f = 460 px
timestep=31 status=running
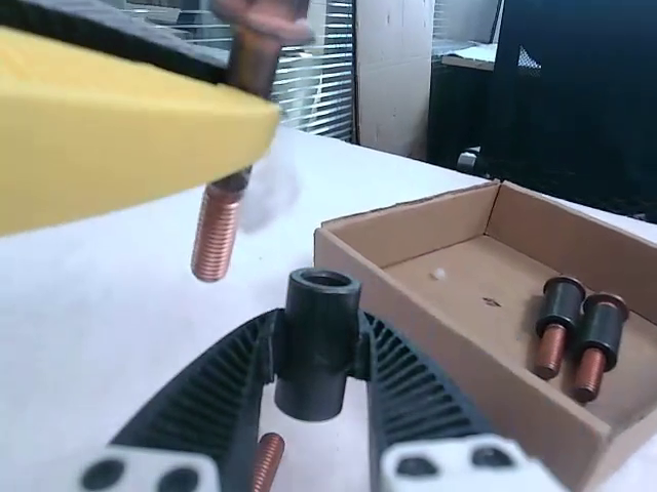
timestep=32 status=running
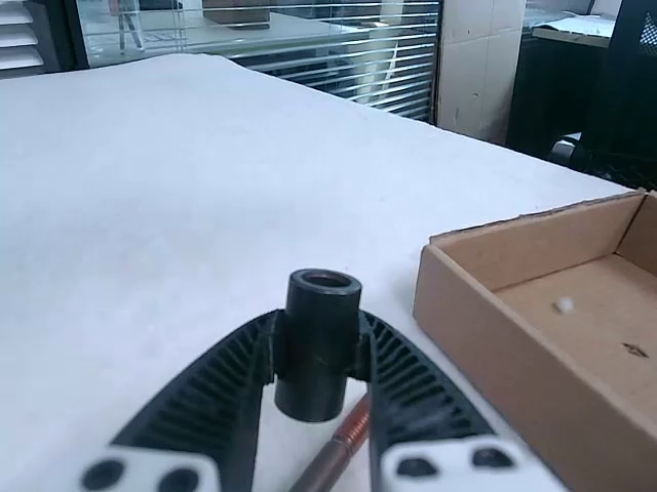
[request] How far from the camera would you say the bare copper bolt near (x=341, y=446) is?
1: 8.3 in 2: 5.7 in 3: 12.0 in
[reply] 2
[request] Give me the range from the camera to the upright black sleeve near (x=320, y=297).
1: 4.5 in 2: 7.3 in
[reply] 1
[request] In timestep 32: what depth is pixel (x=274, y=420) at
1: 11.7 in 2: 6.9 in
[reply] 2
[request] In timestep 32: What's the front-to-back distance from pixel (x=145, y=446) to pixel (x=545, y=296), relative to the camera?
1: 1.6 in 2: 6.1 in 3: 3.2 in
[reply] 2
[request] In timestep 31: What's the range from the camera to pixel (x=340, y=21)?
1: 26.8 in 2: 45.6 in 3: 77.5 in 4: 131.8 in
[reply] 2
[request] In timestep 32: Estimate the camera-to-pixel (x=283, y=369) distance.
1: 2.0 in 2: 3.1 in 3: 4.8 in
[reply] 3
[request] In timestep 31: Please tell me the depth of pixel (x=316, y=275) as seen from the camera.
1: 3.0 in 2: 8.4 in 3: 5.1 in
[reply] 3
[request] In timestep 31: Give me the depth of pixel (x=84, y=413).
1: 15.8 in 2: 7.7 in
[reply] 2
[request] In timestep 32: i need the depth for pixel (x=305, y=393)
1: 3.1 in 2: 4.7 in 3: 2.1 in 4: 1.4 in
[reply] 2
